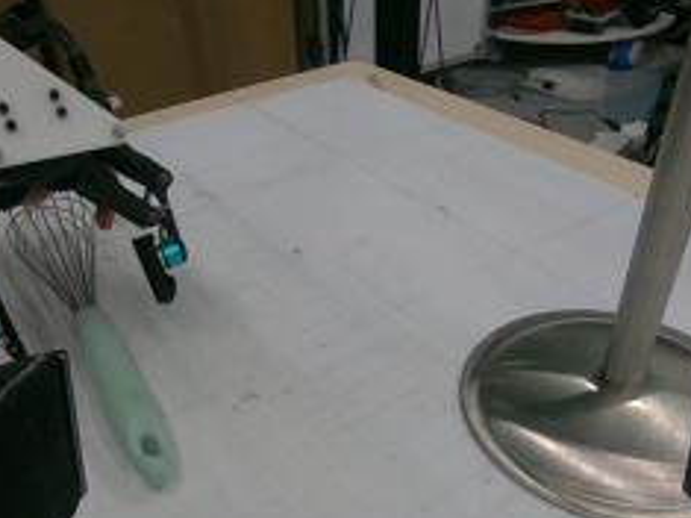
### If the gripper ignored the item closer to the image's top edge, which of the pale teal handle or the whisk would it pick? Answer in JSON.
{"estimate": "the pale teal handle"}

### If the photo is trimmed a little at a time from the top, which of the pale teal handle or the whisk gets cut off first? Answer in JSON.
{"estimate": "the whisk"}

### Assuming grippers parked at each side edge of the image and the closer one picks things up, will the right gripper pick up the whisk? Answer in JSON.
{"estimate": "no"}

### Should a planner that only sees the left half of the picture be able to grasp the pale teal handle? Answer in JSON.
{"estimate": "yes"}

### In a depth image where larger numbers mean farther from the camera, which would have the smaller value, the pale teal handle or the whisk? Answer in JSON.
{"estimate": "the pale teal handle"}

